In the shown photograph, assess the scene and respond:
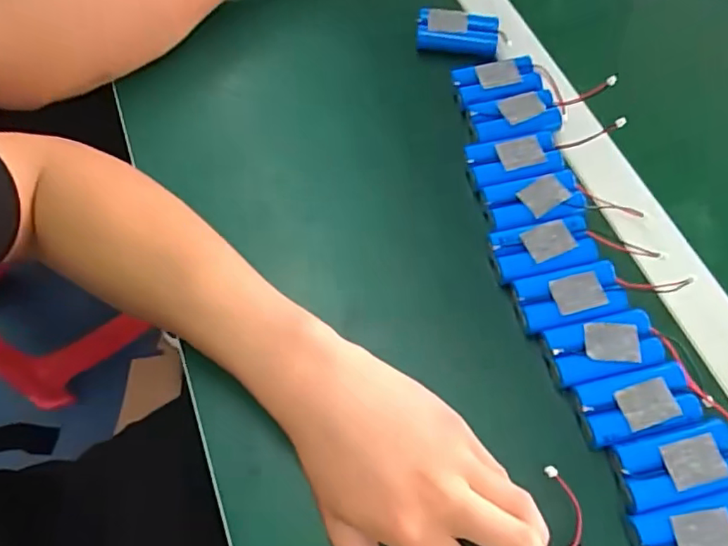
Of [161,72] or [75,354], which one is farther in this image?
[75,354]

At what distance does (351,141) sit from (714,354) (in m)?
0.349

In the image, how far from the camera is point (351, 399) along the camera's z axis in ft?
0.872

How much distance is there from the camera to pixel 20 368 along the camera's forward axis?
1030 millimetres

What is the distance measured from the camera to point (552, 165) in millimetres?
385

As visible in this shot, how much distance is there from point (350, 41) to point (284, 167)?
15.7cm

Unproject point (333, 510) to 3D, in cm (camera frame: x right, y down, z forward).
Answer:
(-1.4, 11.5, 26.9)

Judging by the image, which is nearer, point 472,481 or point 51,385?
point 472,481

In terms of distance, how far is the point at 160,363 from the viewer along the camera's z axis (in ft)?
3.373

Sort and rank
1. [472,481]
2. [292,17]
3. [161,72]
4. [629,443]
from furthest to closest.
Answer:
1. [161,72]
2. [292,17]
3. [629,443]
4. [472,481]

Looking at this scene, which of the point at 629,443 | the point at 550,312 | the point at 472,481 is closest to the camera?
the point at 472,481

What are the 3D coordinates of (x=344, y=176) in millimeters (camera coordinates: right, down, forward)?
(-18, -97, 559)

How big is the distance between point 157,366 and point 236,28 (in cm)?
70.8

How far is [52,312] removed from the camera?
1.107 metres

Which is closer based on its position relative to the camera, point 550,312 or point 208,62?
point 550,312

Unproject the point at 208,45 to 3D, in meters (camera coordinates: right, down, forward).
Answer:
(-0.139, -0.206, 0.509)

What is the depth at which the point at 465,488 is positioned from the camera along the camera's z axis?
0.818 feet

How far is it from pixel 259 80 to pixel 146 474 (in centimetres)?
35.3

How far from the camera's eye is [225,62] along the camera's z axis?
20.33 inches

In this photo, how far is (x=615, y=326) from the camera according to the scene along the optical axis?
1.071ft

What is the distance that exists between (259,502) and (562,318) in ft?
0.675

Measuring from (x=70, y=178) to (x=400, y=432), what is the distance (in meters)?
0.250

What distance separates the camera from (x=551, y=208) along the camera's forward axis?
36.4 cm
